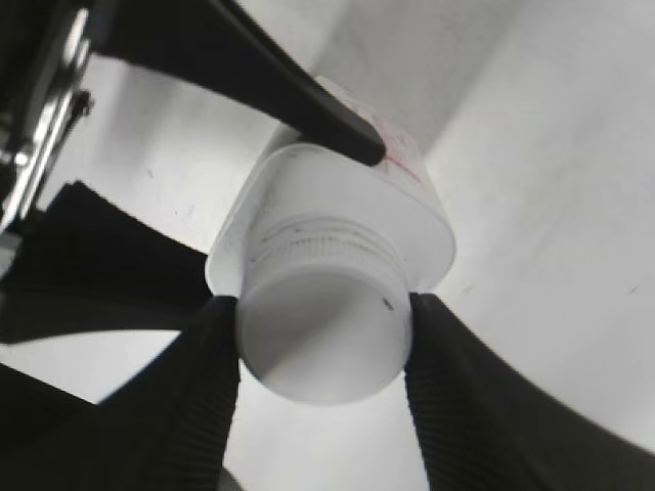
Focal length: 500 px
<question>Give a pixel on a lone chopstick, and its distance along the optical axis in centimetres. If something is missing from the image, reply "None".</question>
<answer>None</answer>
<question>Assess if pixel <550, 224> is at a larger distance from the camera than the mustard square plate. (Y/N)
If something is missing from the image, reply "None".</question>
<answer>None</answer>
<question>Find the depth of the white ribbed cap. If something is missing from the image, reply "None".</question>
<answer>The scene depth at the white ribbed cap is 10.3 cm.</answer>
